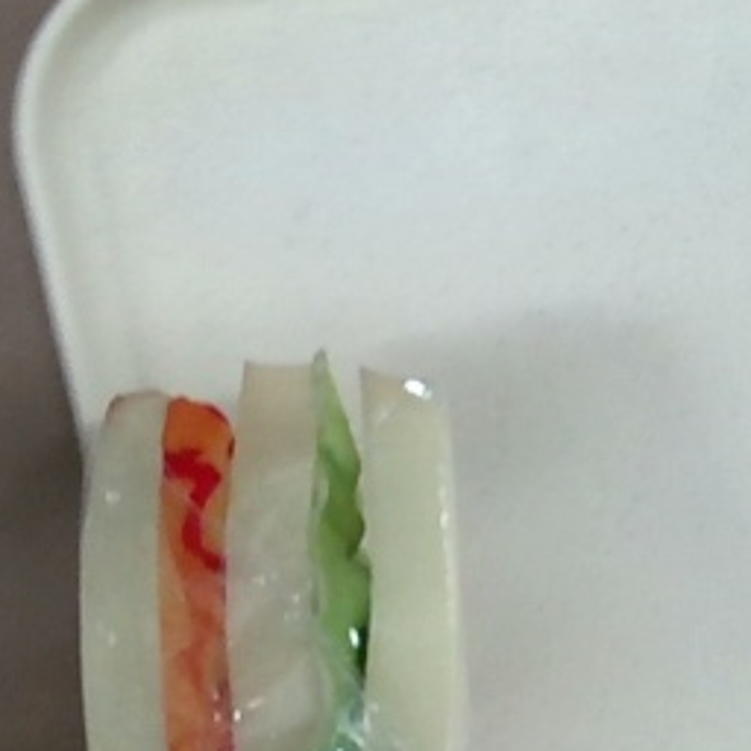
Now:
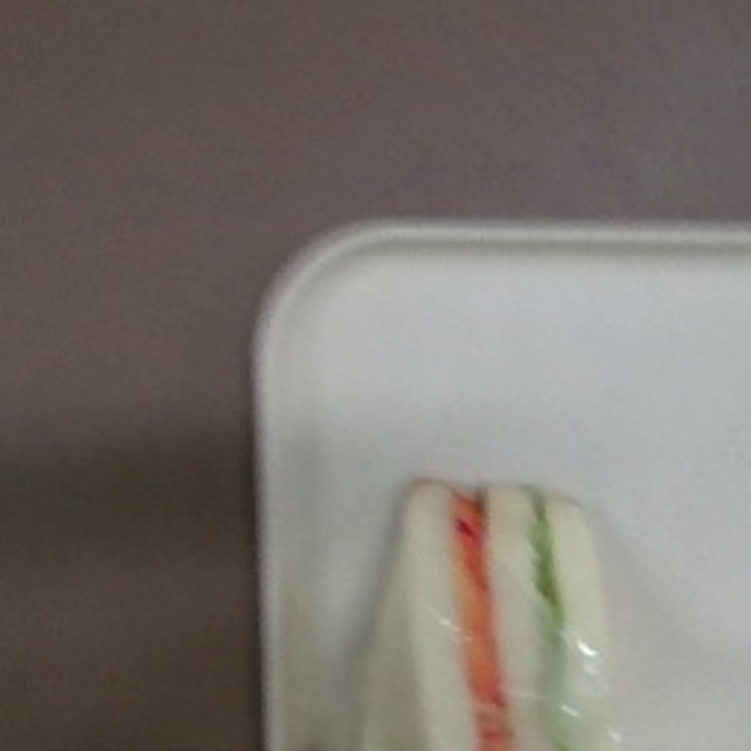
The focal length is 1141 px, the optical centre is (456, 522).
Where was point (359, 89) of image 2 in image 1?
out of view
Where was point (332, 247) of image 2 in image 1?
out of view
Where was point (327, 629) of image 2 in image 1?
hidden
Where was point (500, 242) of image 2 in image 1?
out of view
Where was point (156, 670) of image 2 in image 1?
out of view
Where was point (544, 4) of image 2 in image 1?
out of view
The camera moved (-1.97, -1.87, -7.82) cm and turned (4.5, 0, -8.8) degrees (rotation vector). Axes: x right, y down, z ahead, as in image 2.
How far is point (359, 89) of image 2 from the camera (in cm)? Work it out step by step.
In image 1: out of view, so can't triangulate
Depth by eye ≈ 28.6 cm
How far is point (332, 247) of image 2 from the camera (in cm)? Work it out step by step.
In image 1: out of view, so can't triangulate
Depth by eye ≈ 29.0 cm
